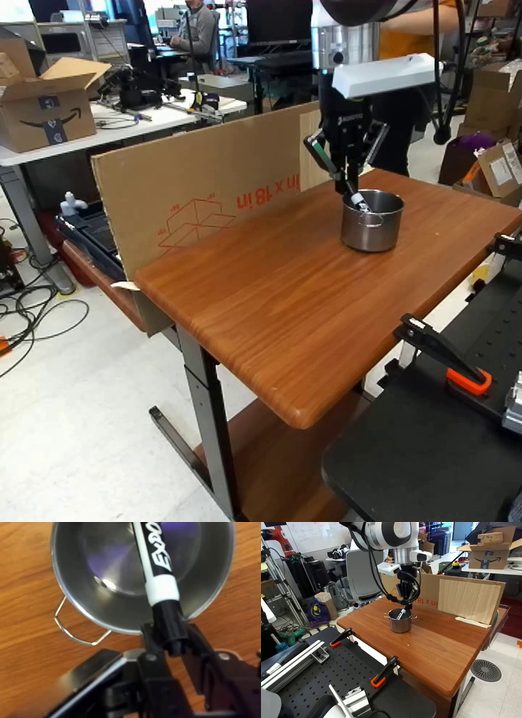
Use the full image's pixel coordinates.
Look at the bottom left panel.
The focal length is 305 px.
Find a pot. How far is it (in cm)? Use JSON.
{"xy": [215, 543], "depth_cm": 19.3}
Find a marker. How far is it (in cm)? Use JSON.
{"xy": [154, 543], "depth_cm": 16.9}
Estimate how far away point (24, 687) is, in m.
0.265
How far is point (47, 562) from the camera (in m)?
0.239
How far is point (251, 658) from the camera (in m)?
0.250
